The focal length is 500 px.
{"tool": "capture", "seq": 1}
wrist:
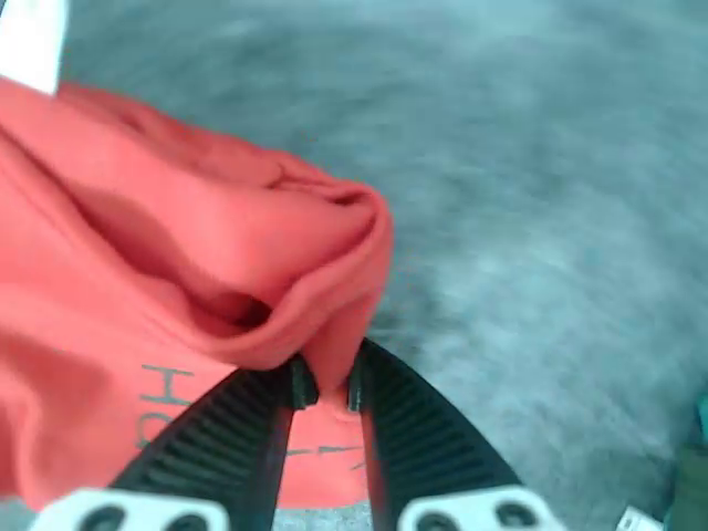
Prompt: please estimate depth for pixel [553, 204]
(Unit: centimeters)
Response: roughly 14.1 centimetres

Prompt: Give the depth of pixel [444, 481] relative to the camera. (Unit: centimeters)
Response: roughly 8.2 centimetres

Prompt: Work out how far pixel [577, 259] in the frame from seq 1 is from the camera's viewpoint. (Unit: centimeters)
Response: roughly 15.0 centimetres

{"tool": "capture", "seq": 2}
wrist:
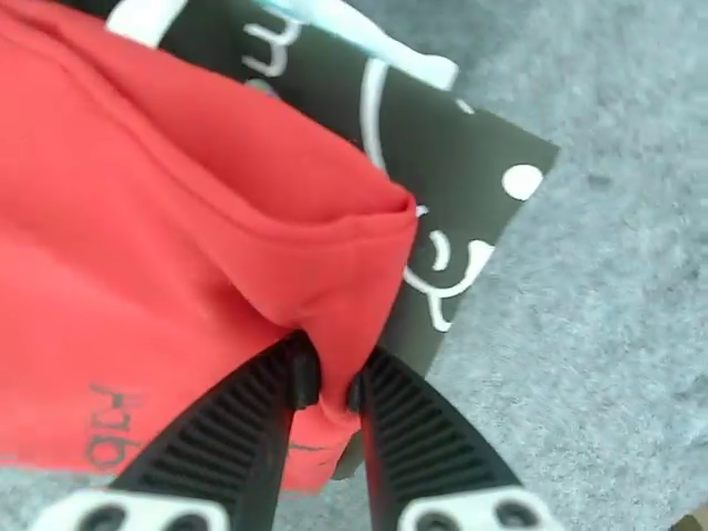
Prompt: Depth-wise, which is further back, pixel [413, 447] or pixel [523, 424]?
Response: pixel [523, 424]

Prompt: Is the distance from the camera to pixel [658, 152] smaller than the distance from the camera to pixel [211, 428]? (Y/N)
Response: N

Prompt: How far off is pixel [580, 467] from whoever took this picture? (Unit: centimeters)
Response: roughly 23.4 centimetres

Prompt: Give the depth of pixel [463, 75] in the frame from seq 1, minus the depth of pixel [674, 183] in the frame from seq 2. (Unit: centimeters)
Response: -6.7 centimetres

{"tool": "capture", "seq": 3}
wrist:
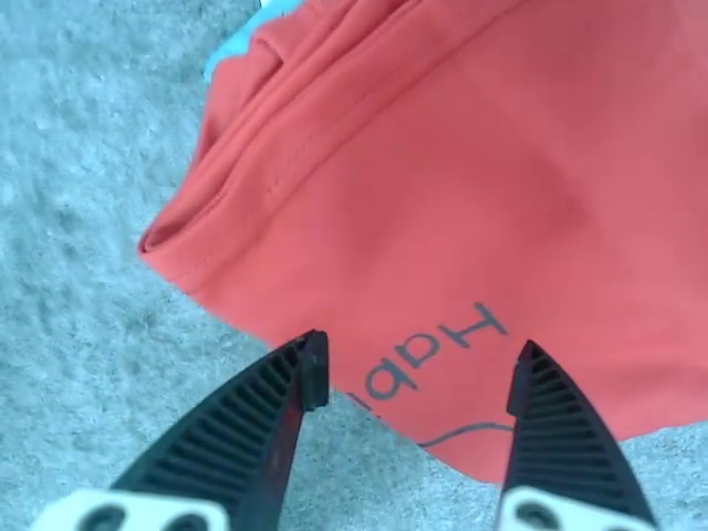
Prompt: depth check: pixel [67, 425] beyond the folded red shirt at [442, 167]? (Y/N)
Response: Y

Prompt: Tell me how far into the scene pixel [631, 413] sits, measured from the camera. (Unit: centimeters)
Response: roughly 17.0 centimetres

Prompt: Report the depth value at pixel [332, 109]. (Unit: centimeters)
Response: roughly 12.4 centimetres

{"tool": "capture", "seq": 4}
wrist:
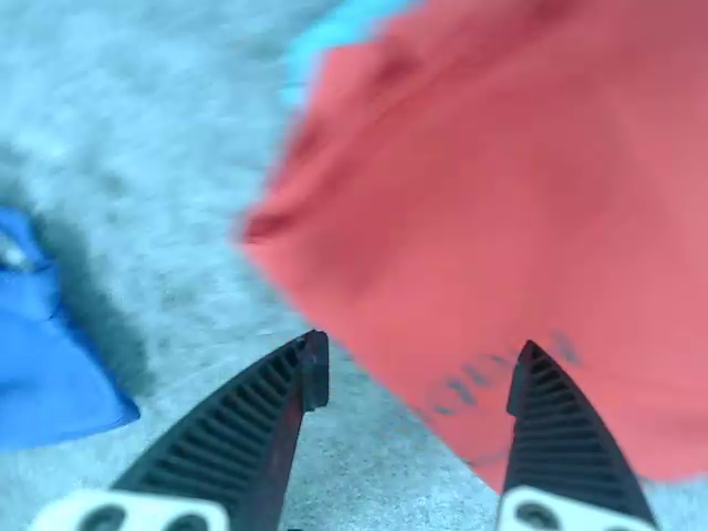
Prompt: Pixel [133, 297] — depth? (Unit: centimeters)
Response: roughly 22.3 centimetres

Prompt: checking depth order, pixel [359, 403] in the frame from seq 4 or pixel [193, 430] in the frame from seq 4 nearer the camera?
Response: pixel [193, 430] in the frame from seq 4

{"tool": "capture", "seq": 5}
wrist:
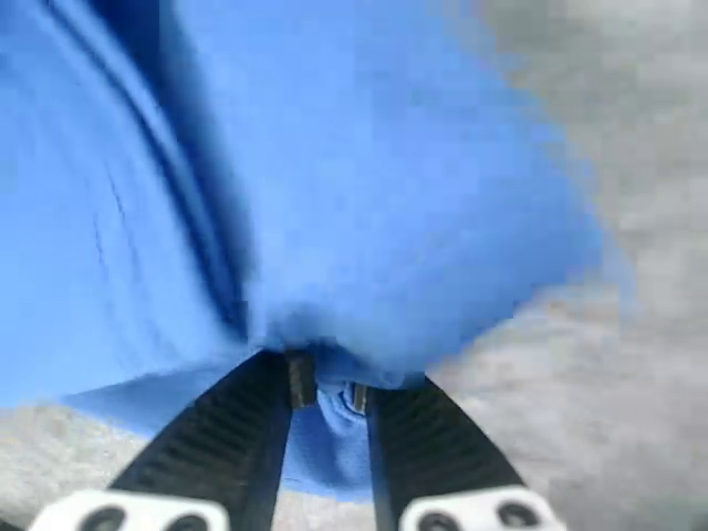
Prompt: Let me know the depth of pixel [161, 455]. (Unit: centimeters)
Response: roughly 8.7 centimetres

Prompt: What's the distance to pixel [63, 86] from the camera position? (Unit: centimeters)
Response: roughly 10.5 centimetres

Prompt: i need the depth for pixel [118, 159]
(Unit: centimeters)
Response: roughly 11.3 centimetres

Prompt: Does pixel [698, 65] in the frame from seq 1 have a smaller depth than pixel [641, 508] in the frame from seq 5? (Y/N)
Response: Y

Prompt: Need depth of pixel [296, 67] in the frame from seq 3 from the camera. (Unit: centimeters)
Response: roughly 12.2 centimetres

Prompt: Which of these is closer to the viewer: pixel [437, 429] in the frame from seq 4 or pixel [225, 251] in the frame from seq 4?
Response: pixel [437, 429] in the frame from seq 4

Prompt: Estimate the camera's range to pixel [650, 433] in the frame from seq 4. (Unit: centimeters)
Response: roughly 17.2 centimetres

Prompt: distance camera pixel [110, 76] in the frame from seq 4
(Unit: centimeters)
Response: roughly 18.4 centimetres

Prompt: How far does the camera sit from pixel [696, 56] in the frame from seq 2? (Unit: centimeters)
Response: roughly 18.0 centimetres

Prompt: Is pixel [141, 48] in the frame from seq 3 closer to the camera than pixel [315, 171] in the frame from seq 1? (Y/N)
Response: N

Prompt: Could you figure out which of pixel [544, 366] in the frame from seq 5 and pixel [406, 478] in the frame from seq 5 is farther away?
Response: pixel [544, 366] in the frame from seq 5

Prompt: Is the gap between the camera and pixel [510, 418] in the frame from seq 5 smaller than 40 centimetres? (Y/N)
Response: Y

